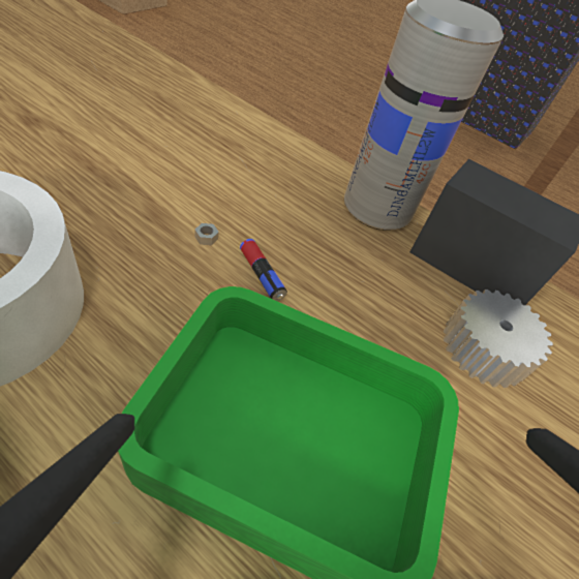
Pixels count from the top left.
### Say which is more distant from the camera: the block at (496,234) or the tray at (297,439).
the block

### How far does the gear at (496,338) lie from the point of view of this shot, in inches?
9.4 inches

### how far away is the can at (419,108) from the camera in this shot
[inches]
9.6 inches

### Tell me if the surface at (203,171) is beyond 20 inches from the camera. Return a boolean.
false

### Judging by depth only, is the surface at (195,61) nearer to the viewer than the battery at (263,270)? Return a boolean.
false

